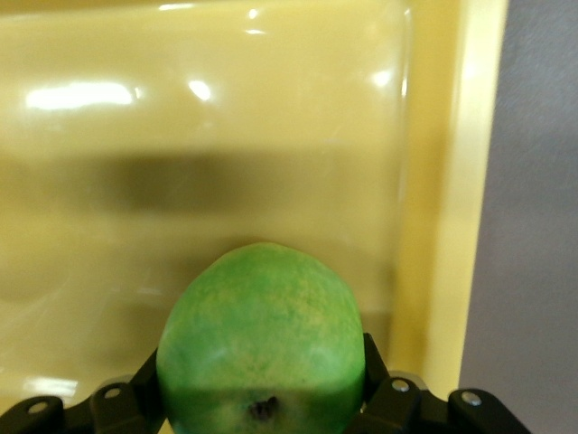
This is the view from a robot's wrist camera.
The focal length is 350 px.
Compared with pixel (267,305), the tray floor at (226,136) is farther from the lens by four centimetres.
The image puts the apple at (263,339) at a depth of ten centimetres.
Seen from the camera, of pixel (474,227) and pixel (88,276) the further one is pixel (88,276).
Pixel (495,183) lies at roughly fourteen centimetres from the camera.
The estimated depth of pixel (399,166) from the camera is fourteen centimetres.
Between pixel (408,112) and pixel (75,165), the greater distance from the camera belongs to pixel (75,165).
